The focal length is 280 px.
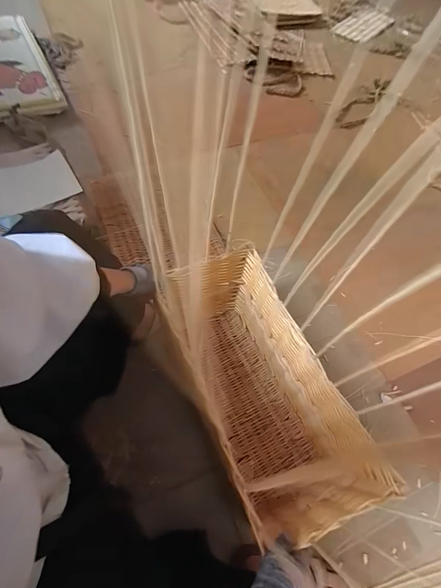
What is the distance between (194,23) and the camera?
5.563ft

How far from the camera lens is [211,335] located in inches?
34.39

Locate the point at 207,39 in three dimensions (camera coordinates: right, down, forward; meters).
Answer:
(-0.074, -1.382, 1.744)

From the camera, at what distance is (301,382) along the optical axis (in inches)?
24.38

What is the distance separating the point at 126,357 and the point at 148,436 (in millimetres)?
225

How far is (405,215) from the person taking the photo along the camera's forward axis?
1340 millimetres

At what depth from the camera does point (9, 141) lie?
3.681 feet

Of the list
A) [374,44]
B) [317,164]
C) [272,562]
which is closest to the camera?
[272,562]

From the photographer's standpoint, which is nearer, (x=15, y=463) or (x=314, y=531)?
(x=15, y=463)

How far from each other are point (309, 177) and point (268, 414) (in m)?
1.207

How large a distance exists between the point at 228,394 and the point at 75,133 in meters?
1.141

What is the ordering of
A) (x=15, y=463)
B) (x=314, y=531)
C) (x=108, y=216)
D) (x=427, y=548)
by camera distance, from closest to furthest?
(x=15, y=463) < (x=314, y=531) < (x=427, y=548) < (x=108, y=216)

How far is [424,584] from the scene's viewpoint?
58.5cm

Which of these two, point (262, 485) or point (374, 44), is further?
point (374, 44)

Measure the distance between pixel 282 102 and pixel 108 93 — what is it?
0.858m

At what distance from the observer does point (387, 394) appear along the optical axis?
2.701 feet

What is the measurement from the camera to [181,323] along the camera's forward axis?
0.595 meters

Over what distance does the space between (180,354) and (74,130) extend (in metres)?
0.984

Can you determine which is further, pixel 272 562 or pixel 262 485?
pixel 262 485

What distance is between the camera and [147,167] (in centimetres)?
142.3

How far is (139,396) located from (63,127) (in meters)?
1.076

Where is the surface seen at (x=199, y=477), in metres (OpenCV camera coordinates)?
(-0.054, 0.475, 0.675)

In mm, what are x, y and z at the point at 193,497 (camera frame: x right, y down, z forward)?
(-67, 516, 658)
